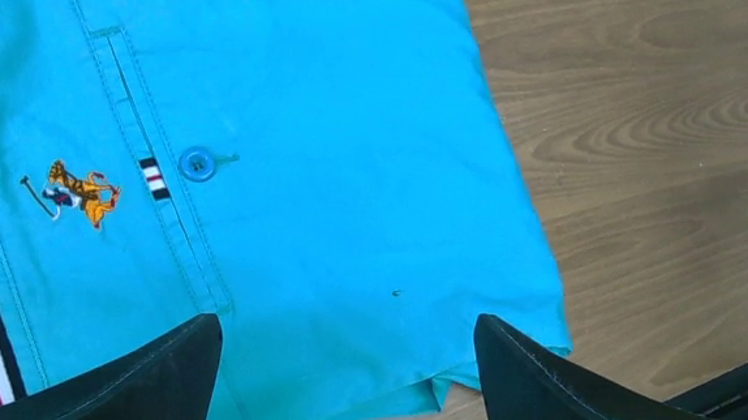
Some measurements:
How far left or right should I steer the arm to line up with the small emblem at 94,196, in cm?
10.8 cm left.
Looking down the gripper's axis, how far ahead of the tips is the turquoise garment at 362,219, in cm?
Approximately 10.0 cm.
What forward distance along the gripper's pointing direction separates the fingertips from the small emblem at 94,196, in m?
Approximately 0.077 m.
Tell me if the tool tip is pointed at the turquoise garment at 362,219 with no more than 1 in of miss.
No.
